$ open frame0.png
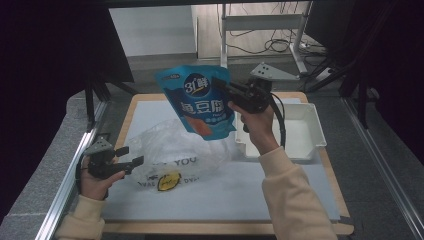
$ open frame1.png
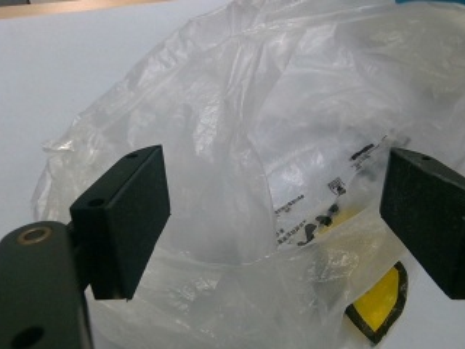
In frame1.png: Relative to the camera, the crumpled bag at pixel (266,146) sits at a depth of 271 millimeters.
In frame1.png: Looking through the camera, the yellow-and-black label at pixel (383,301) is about 192 millimeters away.
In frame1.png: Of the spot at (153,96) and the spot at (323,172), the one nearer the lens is the spot at (153,96).
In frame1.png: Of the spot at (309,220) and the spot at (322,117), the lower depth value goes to the spot at (309,220).
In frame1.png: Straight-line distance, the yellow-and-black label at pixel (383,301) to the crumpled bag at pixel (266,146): 147 millimeters.
